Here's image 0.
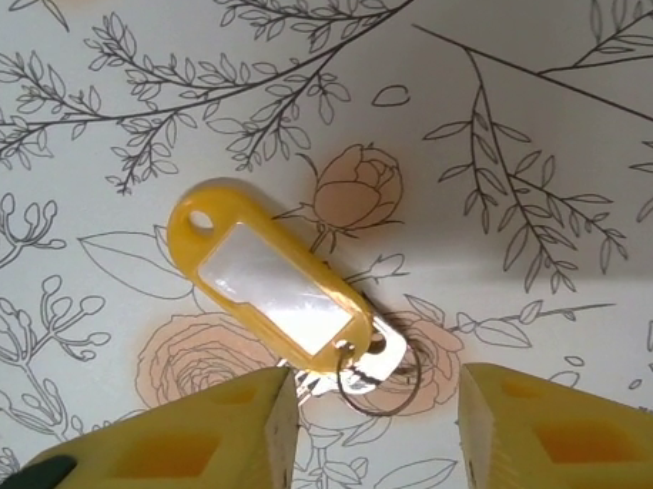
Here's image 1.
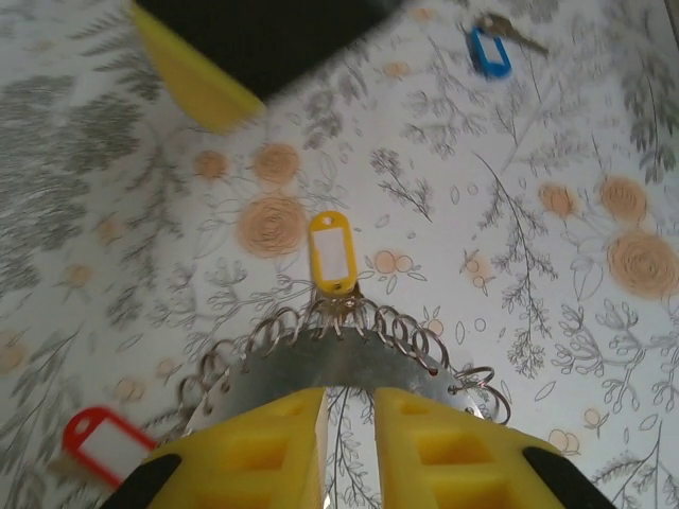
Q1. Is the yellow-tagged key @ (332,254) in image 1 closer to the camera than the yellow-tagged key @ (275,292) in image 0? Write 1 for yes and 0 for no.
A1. 0

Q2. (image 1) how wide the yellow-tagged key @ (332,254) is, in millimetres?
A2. 24 mm.

